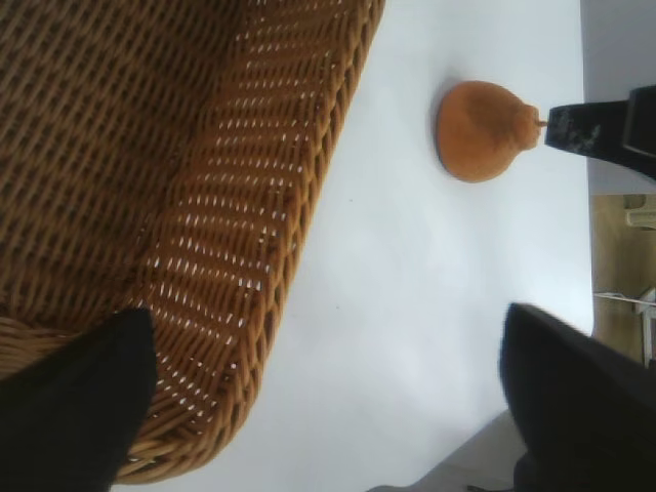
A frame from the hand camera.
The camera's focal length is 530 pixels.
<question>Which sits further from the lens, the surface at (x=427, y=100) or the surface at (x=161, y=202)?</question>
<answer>The surface at (x=427, y=100)</answer>
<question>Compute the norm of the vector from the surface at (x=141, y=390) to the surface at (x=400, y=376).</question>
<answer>Around 12.1 inches</answer>
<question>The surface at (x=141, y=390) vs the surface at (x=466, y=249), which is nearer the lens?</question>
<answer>The surface at (x=141, y=390)</answer>
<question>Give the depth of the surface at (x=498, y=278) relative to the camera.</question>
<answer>Around 19.5 inches</answer>
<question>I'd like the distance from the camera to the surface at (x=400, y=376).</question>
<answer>Around 15.7 inches</answer>
